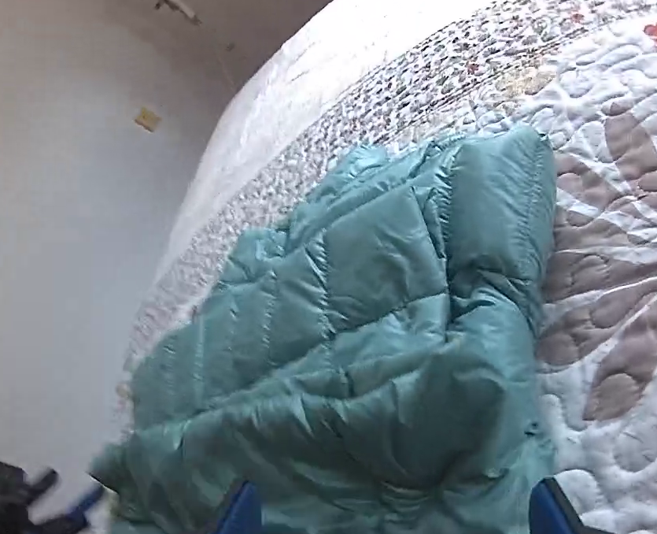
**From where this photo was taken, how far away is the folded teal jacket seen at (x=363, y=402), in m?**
It's roughly 0.200 meters from the lens.

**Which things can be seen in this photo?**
Teal puffy jacket, patterned quilt, wall, gripper fingers

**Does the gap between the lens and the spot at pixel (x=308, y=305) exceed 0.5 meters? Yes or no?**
no

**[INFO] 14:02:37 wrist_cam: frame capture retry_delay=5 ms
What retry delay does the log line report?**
5 ms

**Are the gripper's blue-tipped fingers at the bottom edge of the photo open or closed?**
Open

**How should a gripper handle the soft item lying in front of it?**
Pinch a fold of the puffy fabric gently and lift slowly so it doesn't snag or unfold.

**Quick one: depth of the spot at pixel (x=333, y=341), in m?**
That's 0.240 meters.

